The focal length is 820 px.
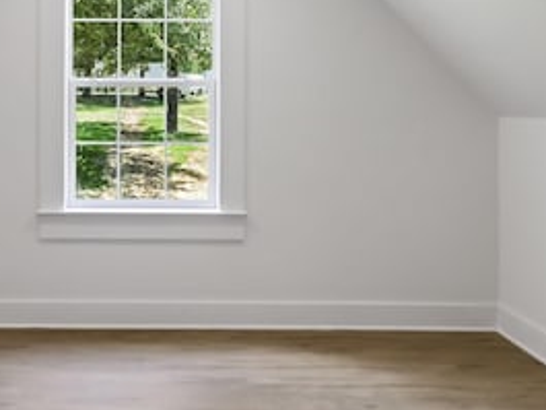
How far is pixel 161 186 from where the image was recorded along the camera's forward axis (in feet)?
15.0

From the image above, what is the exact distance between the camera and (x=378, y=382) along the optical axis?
3.76m

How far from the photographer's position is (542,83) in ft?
12.2

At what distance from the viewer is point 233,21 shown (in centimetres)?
439

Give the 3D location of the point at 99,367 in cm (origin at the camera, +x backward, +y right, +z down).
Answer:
(-377, -80, 75)

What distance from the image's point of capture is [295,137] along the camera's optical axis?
4.50 meters

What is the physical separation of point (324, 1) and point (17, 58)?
1.70 metres

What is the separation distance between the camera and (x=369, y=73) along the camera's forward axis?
4.51 meters

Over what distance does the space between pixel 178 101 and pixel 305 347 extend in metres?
1.48

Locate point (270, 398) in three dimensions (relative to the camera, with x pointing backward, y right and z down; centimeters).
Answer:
(-348, -2, 79)

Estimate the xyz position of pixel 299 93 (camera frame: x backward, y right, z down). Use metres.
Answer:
(-4.48, 0.14, -0.61)

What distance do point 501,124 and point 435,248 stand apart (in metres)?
0.76

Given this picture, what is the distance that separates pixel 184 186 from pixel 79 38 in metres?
1.02

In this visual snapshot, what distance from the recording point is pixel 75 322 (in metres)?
4.43

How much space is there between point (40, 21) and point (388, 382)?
8.30 ft

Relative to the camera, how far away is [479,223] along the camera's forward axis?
4669mm

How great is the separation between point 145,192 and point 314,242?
97 cm

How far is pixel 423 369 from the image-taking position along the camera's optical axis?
13.0ft
